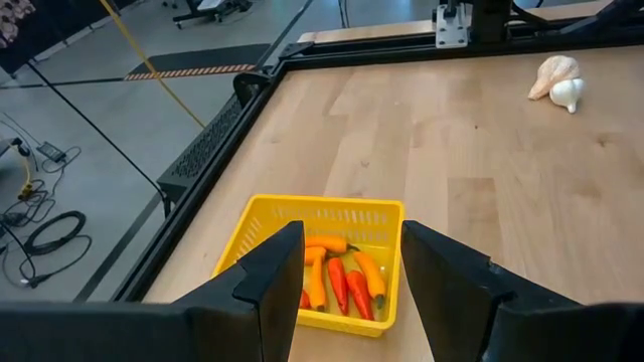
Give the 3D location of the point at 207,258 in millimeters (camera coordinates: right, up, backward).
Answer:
(-128, -82, -357)

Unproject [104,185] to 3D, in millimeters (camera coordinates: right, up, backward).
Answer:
(-1343, -9, -1969)

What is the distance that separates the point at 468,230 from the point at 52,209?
236.1cm

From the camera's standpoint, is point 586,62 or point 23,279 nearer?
point 586,62

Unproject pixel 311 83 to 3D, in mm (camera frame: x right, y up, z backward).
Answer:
(-24, 180, -587)

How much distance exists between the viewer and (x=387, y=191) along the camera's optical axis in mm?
374

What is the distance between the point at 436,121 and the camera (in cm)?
44.3

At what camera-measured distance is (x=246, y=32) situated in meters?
3.30

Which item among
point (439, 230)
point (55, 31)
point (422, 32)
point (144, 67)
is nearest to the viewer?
point (439, 230)

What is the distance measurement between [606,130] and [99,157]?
2633mm

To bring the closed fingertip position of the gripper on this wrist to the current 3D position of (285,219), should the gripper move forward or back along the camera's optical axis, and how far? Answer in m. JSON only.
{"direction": "forward", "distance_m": 0.227}

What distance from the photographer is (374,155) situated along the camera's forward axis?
1.381 ft

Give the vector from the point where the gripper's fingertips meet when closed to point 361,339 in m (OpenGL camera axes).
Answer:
(0.020, -0.108, -0.156)

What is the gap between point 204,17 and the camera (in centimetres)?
391.4

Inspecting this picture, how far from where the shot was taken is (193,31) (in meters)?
3.67

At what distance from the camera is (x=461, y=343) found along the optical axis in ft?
0.23

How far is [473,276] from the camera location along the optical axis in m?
0.07

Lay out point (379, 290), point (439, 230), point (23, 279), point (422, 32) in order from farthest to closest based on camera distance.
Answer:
point (23, 279)
point (422, 32)
point (439, 230)
point (379, 290)

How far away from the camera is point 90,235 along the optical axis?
1682 mm

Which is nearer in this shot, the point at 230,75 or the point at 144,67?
the point at 230,75

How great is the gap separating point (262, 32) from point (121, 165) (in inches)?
75.12

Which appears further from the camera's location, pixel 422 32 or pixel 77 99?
pixel 77 99

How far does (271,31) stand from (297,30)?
0.29m

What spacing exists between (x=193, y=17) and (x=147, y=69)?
1.09m

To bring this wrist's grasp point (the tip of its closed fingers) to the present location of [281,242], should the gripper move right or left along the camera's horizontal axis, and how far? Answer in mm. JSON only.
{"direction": "left", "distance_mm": 21}

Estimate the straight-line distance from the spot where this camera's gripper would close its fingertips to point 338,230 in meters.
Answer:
0.22

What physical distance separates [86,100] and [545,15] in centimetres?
353.3
